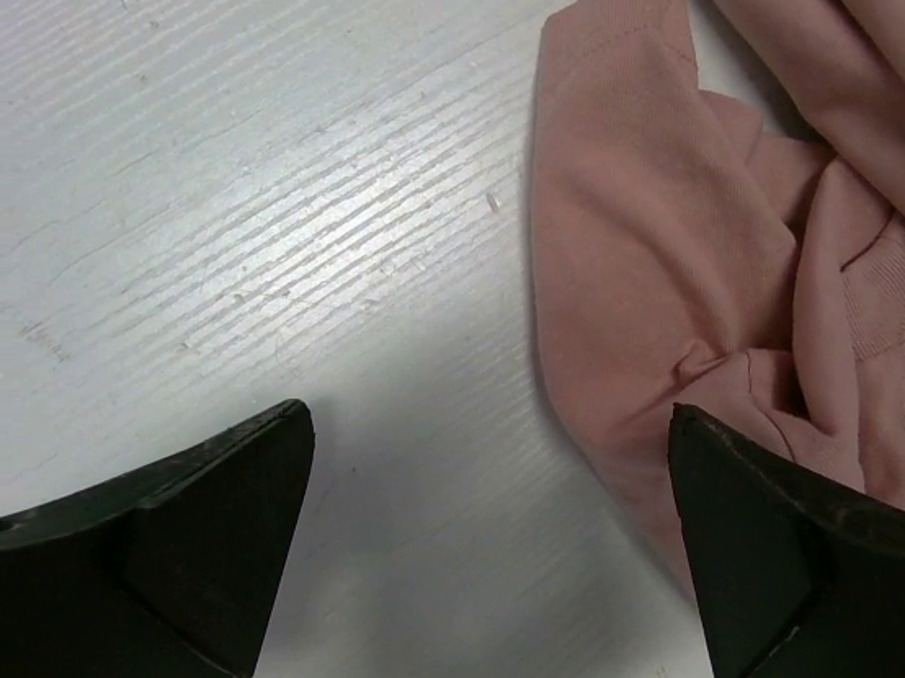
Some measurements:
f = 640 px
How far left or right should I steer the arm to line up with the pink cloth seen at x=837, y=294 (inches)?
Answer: right: 3.5
